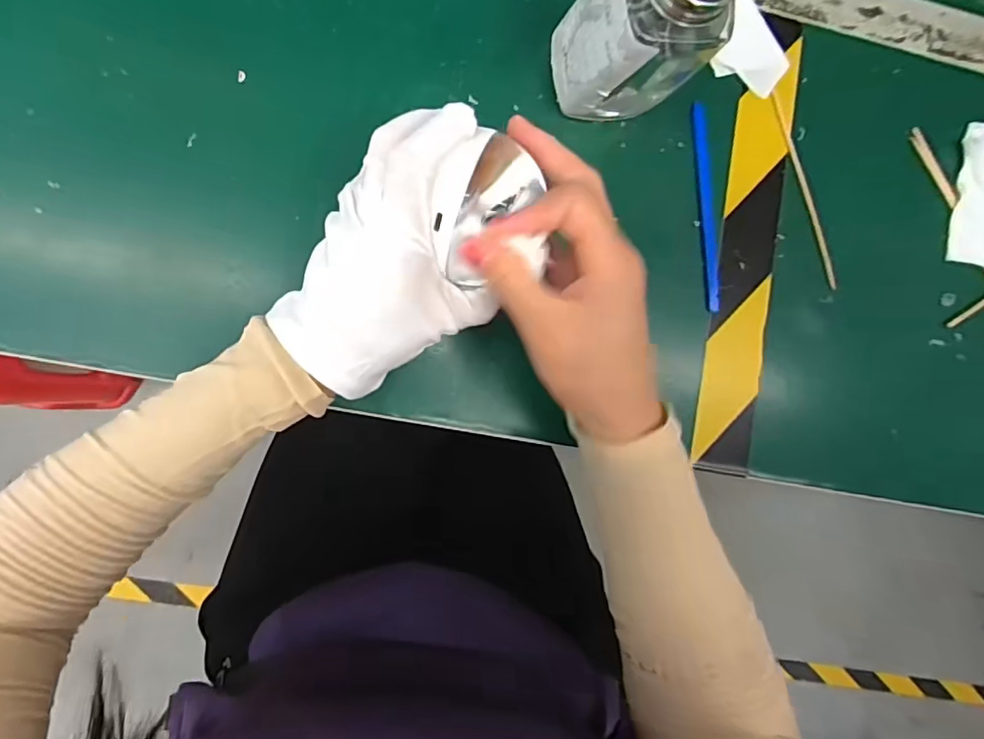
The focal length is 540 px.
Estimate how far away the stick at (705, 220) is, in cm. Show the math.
Endpoints: (697, 102), (715, 313)
Actual span ≈ 13.2 cm
Span in the image = sqrt((715 - 697)^2 + (313 - 102)^2) = 212 px
Depth = focal length * actual span / span in the image = 540 * 13.2 / 212 = 33.6 cm
